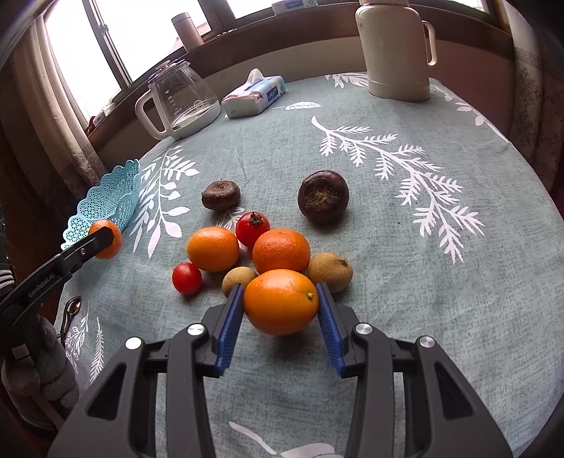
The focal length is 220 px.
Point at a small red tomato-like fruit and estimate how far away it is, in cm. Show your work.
Position in the image: (253, 224)
Opposite edges: (238, 239), (263, 215)
Size in pixels = sqrt((263 - 238)^2 + (239 - 215)^2) = 35 px
True size ≈ 2.8 cm
Distance = focal length * true size / size in pixels = 220 * 2.8 / 35 = 17.6 cm
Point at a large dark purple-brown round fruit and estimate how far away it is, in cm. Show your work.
Position in the image: (324, 193)
Opposite edges: (298, 196), (349, 196)
Size in pixels = 349 - 298 = 51 px
True size ≈ 4.1 cm
Distance = focal length * true size / size in pixels = 220 * 4.1 / 51 = 17.7 cm
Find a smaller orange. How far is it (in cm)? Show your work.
Position in the image: (212, 248)
Opposite edges: (210, 226), (214, 272)
Size in pixels = sqrt((214 - 210)^2 + (272 - 226)^2) = 46 px
True size ≈ 3.6 cm
Distance = focal length * true size / size in pixels = 220 * 3.6 / 46 = 17.2 cm
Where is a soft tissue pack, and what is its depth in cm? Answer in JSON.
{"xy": [251, 97], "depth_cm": 36.2}
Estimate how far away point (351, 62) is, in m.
0.456
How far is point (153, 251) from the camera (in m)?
0.227
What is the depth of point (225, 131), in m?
0.366
